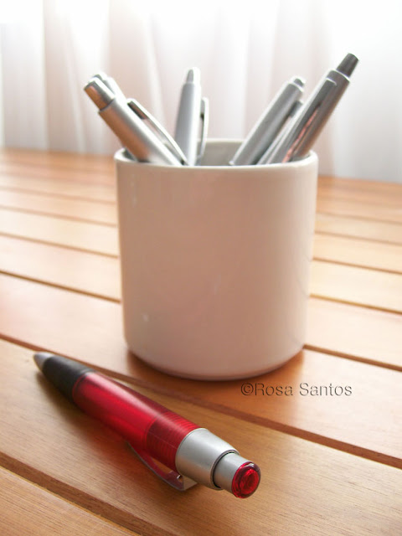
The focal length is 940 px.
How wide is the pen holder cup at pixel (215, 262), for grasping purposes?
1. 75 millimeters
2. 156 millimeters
1
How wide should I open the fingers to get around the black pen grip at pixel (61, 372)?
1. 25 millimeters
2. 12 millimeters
2
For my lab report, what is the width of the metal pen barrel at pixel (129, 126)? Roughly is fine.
11 millimeters.
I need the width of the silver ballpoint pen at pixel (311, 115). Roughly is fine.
11 millimeters.
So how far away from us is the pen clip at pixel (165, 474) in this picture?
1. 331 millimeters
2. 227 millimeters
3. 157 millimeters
1
